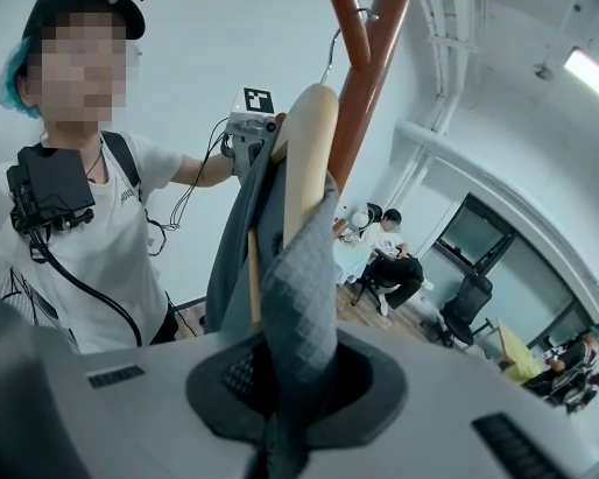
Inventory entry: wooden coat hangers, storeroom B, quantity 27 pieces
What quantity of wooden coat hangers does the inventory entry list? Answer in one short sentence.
The entry lists 27 pieces.
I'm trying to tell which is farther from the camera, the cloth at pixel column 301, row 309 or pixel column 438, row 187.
pixel column 438, row 187
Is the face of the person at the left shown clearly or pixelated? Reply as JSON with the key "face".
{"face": "pixelated"}
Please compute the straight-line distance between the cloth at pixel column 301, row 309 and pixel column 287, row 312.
0.005 m
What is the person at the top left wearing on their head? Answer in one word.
Cap
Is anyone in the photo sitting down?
Yes, in the background.
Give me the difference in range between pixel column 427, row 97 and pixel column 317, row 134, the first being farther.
1.294 m
